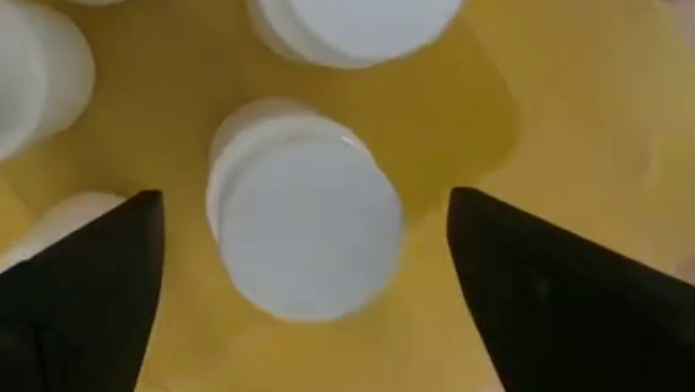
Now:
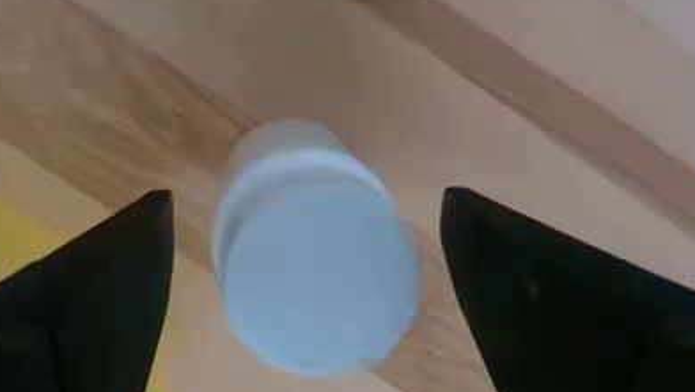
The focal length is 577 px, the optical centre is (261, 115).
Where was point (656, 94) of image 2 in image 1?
out of view
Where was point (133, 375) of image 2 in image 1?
on the gripper
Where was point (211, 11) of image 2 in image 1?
out of view
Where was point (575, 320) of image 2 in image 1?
on the gripper
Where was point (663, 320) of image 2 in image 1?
on the gripper
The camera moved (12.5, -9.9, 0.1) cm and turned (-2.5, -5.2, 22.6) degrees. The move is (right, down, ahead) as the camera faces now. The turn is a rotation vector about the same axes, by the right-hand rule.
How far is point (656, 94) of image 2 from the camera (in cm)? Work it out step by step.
In image 1: out of view, so can't triangulate
Depth by eye ~ 16.9 cm
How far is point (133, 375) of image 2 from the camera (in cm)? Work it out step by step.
In image 1: it moves with the camera, so can't triangulate
Depth by eye ~ 8.3 cm
